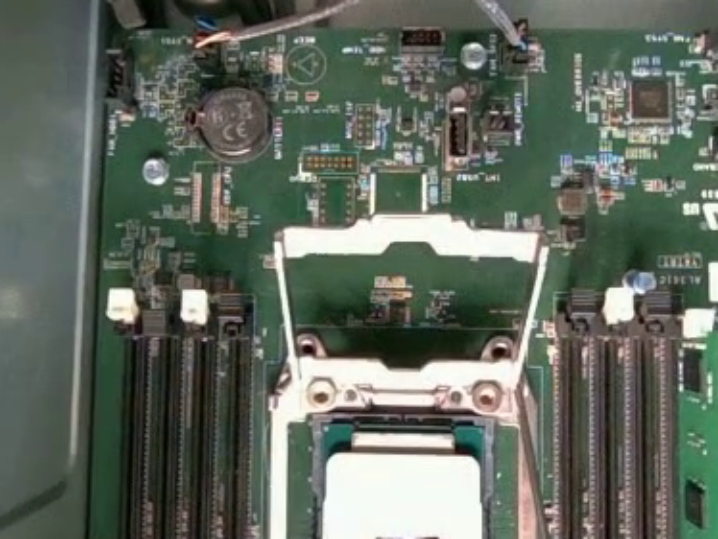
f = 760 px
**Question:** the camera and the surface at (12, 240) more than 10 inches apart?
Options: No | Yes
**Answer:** No

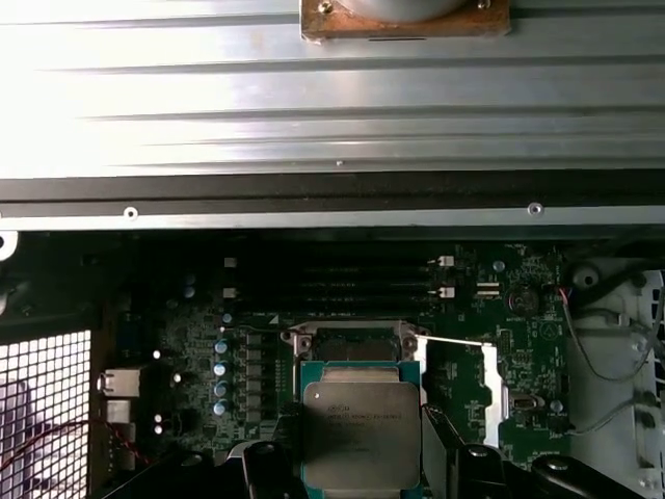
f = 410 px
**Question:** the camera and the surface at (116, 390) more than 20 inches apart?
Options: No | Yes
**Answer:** No

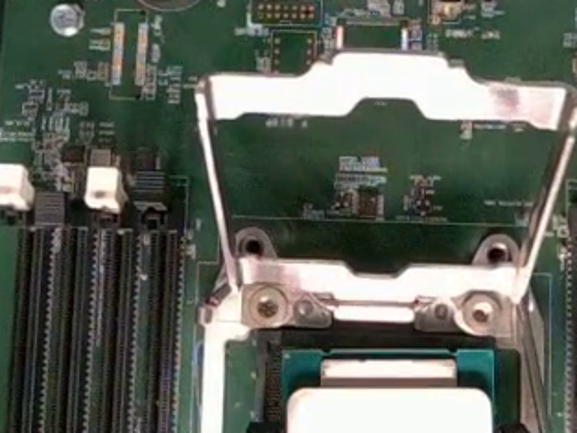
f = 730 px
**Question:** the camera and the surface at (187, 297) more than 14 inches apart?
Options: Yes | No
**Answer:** No

